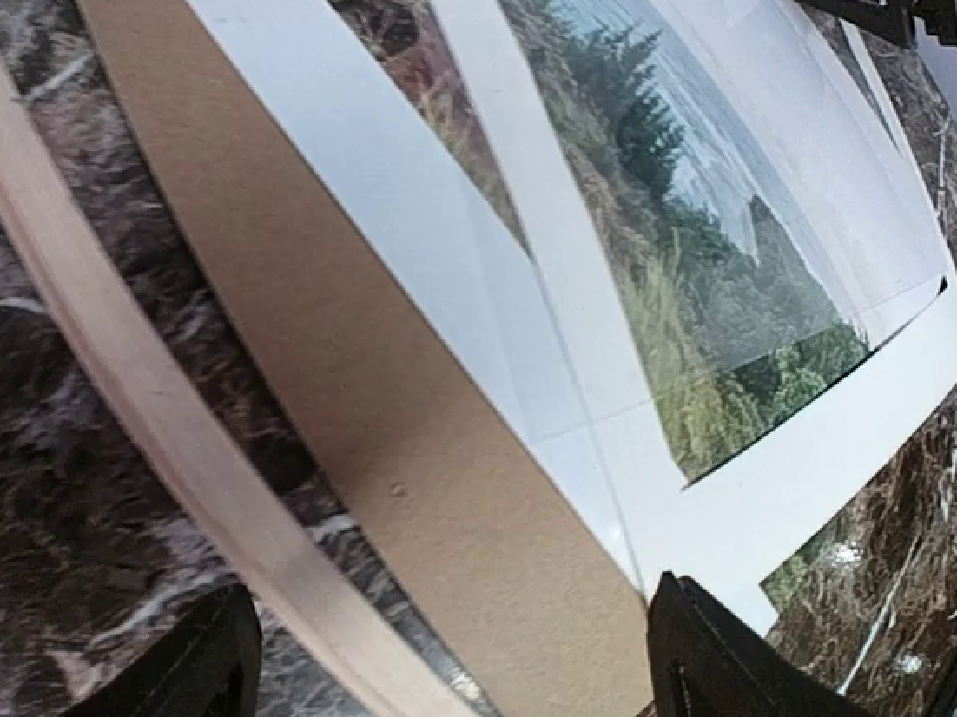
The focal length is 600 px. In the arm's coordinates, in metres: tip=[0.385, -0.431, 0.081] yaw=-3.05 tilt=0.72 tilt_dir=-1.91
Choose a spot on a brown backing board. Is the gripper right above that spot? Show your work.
Brown backing board: at (478, 535)
Where the gripper would land: (377, 555)
Gap right in the image ≈ 0.029 m
Gap up in the image ≈ 0.004 m
Image right, in the arm's axes = (cos(yaw), sin(yaw)) = (cos(-3.05), sin(-3.05)) = (-0.996, -0.091)
Image up, in the arm's axes = (-sin(yaw), cos(yaw)) = (0.091, -0.996)
Move = gap right * image right + gap up * image up = 0.029 * (-0.996, -0.091) + 0.004 * (0.091, -0.996) = (-0.029, -0.007) m
Goal = tip + move = (0.385, -0.431) + (-0.029, -0.007) = (0.356, -0.438) m
Length of the move = sqrt((-0.029)^2 + (-0.007)^2) = 0.030 m
Lined up (within 0.02 m)? 0.030 >= 0.02, so no
